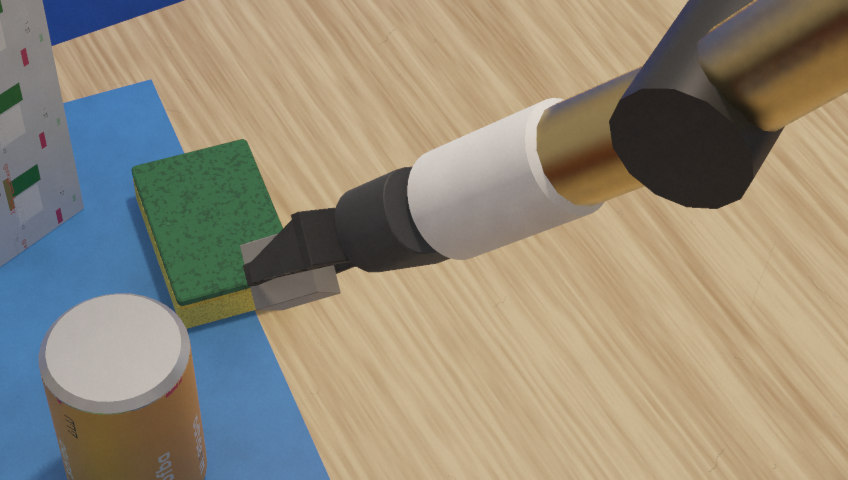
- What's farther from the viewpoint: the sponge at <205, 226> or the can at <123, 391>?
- the sponge
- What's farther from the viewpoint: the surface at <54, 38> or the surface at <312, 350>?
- the surface at <54, 38>
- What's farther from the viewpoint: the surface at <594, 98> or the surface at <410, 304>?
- the surface at <410, 304>
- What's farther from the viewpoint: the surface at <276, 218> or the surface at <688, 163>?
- the surface at <276, 218>
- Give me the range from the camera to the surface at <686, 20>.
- 647 millimetres
